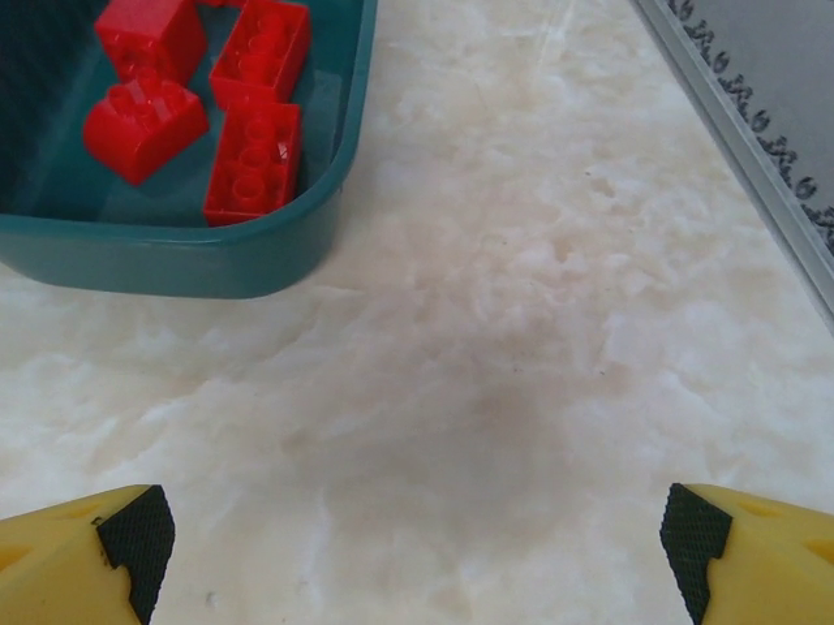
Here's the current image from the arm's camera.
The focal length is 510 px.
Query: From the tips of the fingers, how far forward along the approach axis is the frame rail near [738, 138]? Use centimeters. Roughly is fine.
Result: 28cm
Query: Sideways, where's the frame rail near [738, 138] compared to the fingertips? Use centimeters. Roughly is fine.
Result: right 21cm
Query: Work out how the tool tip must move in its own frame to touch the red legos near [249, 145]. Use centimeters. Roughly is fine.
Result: left 7cm, up 4cm and forward 17cm
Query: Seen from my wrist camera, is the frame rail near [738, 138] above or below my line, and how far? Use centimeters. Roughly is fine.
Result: up 3cm
